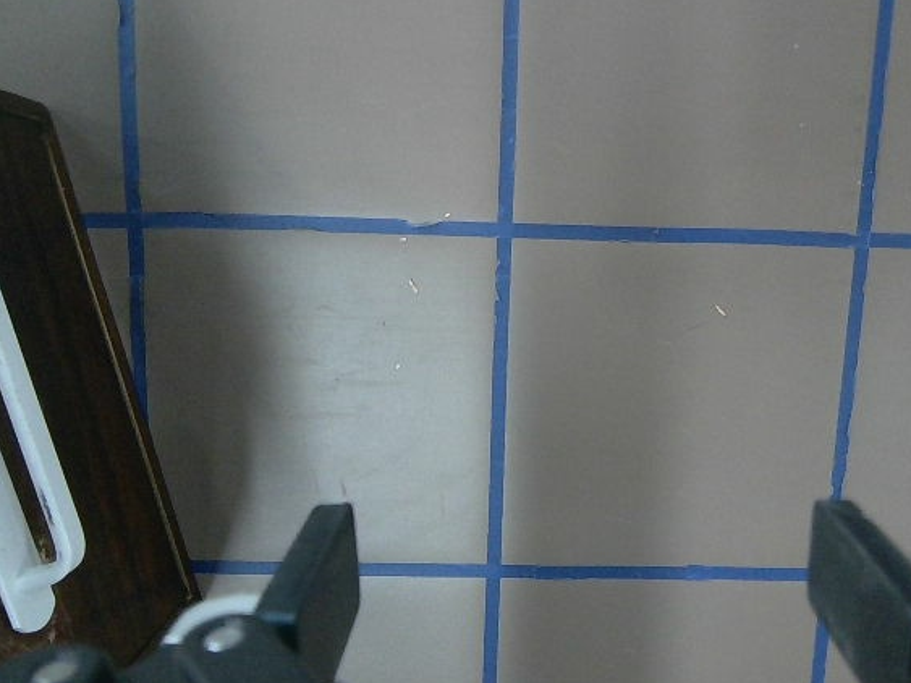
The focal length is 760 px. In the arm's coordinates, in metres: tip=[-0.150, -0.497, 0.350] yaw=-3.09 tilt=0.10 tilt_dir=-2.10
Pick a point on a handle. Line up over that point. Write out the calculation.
Handle: pixel (26, 580)
Spot straight below the gripper: (528, 333)
Gap right in the picture ≈ -0.232 m
Gap up in the picture ≈ -0.088 m
Picture right, in the arm's axes = (cos(yaw), sin(yaw)) = (cos(-3.09), sin(-3.09)) = (-0.999, -0.052)
Picture up, in the arm's axes = (-sin(yaw), cos(yaw)) = (0.052, -0.999)
Move = gap right * picture right + gap up * picture up = -0.232 * (-0.999, -0.052) + (-0.088) * (0.052, -0.999) = (0.227, 0.100) m
New position = tip + move = (-0.150, -0.497) + (0.227, 0.100) = (0.077, -0.397) m
Distance to move = sqrt(0.227^2 + 0.100^2) = 0.248 m
Lined up before moving (within 0.02 m)? 0.248 >= 0.02, so no
